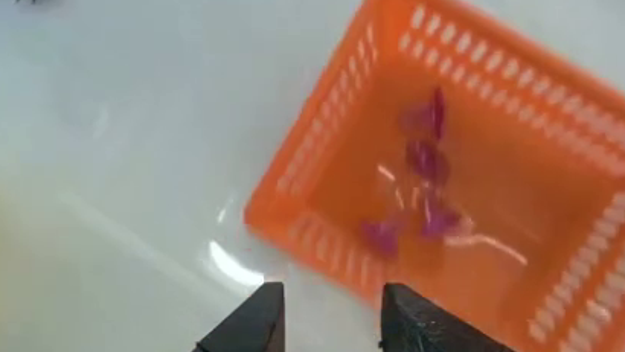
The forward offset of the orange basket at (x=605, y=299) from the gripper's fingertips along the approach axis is 0.08 m.
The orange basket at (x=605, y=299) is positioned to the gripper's right.
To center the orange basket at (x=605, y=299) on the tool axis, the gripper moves 0.12 m right and 0.04 m down.
